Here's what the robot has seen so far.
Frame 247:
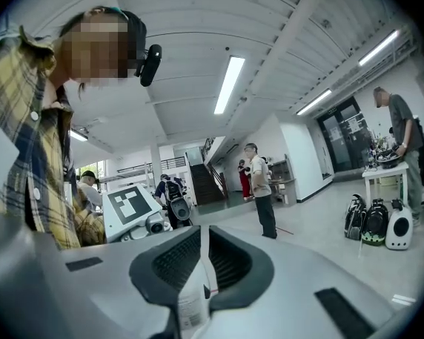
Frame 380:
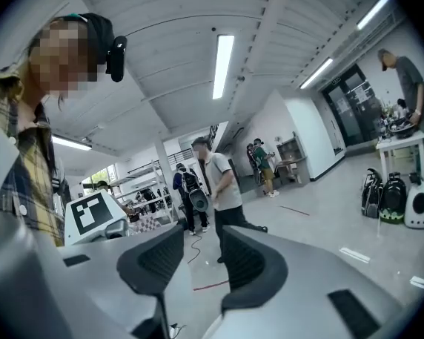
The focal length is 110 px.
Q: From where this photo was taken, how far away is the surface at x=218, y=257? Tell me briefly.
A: Roughly 4.4 feet.
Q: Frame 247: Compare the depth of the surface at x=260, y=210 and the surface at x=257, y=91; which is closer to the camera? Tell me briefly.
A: The surface at x=260, y=210, I think.
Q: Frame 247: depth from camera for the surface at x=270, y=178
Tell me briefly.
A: 11.9 feet.
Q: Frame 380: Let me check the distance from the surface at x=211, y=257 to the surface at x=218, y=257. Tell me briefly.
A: ~0.4 feet
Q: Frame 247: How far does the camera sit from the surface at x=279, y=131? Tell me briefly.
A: Somewhere near 10.0 feet.
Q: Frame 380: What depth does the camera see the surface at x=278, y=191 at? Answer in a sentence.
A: I'd estimate 9.8 feet.
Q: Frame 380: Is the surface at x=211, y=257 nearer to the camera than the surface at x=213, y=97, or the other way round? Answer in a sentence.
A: The surface at x=211, y=257 sits closer.
